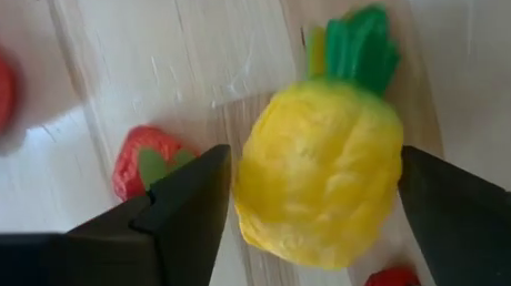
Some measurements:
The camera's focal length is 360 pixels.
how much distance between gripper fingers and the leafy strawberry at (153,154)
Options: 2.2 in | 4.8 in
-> 2.2 in
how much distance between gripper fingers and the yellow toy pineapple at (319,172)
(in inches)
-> 0.6 in
